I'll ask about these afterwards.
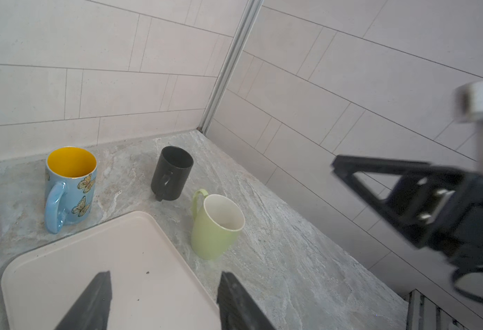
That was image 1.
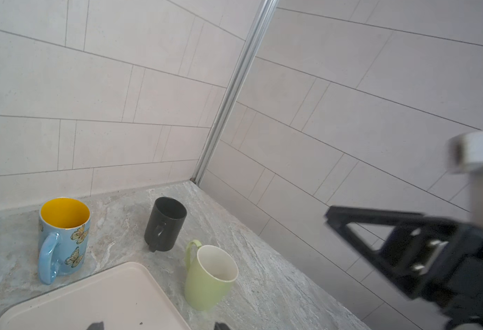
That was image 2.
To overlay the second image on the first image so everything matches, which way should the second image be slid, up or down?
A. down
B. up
B
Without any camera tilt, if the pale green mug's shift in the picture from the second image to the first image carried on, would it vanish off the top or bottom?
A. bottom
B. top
B
